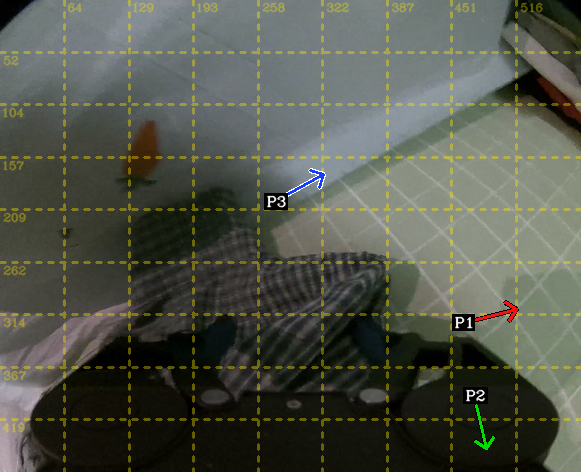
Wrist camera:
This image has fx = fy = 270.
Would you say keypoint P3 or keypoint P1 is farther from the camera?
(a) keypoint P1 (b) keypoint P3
b
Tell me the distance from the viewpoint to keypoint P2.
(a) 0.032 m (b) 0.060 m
a
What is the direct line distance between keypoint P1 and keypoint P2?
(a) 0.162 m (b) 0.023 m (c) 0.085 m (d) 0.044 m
a
